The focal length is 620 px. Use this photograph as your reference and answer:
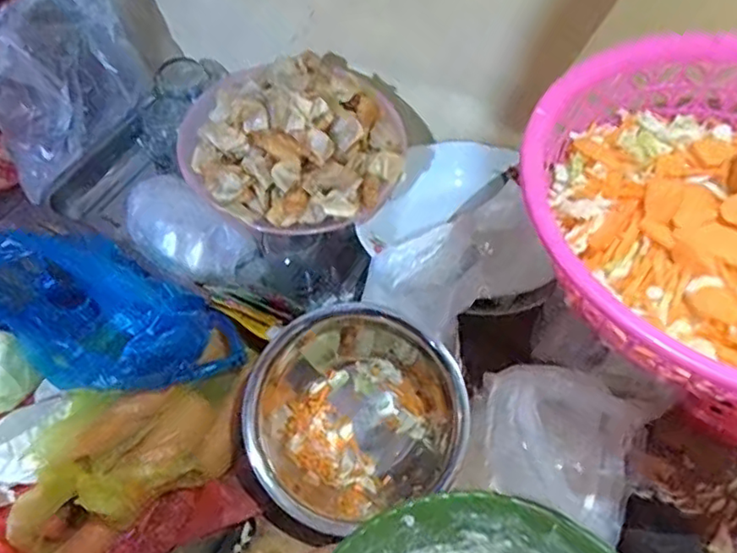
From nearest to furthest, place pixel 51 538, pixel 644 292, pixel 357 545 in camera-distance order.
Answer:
pixel 644 292, pixel 357 545, pixel 51 538

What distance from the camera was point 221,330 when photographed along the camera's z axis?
55.0cm

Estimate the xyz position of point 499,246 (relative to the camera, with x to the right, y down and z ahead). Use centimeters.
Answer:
(11.7, -2.7, 56.3)

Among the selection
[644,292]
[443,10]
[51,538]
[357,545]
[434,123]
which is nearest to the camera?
[644,292]

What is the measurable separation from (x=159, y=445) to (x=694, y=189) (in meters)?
0.443

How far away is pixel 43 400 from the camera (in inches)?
22.21

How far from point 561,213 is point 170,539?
0.398 meters

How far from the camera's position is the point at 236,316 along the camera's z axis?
22.04 inches

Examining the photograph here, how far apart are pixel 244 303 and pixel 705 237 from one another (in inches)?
15.28

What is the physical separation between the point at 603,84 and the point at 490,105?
0.711 feet

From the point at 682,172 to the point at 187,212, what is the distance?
1.462 ft

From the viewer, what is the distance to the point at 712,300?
0.371 metres

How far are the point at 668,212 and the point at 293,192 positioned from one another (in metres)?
0.297

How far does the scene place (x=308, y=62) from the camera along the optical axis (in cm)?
61.5

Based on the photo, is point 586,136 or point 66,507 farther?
point 66,507

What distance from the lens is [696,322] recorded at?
0.370 meters

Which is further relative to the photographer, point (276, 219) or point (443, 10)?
point (443, 10)

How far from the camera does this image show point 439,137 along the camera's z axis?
2.273ft

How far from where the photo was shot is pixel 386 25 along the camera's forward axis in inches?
25.38

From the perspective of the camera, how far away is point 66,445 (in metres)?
0.473

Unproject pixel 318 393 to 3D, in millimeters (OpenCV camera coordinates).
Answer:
(-47, 108, 567)

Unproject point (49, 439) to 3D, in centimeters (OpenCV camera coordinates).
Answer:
(-25.6, 13.0, 47.6)

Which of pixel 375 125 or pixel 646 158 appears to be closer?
pixel 646 158
